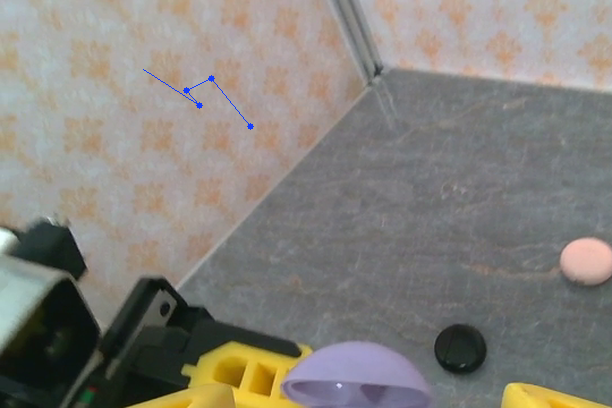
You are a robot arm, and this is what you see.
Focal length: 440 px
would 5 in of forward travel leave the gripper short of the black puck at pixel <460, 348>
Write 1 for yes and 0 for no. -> 1
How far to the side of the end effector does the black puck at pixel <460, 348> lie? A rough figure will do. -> 3 in to the right.
